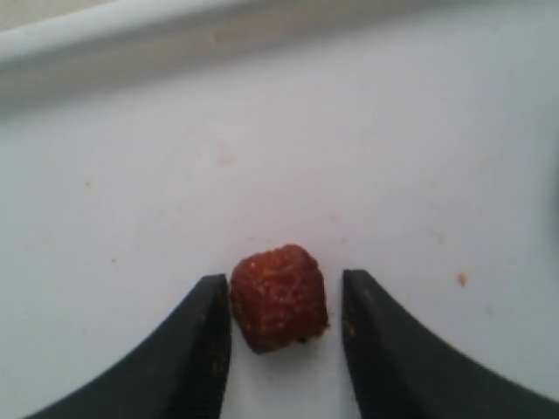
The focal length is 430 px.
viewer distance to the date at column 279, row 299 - 96 mm.
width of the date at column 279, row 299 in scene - 23 mm.
